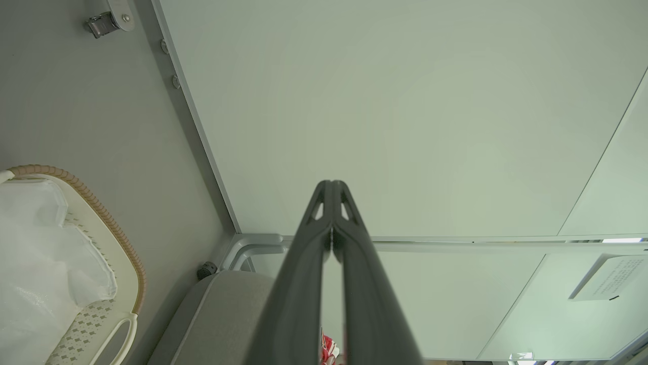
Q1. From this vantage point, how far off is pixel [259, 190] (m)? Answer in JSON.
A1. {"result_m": 0.810}

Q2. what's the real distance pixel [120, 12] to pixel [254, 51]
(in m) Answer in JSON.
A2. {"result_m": 0.264}

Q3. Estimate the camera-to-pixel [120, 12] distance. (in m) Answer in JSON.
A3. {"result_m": 0.449}

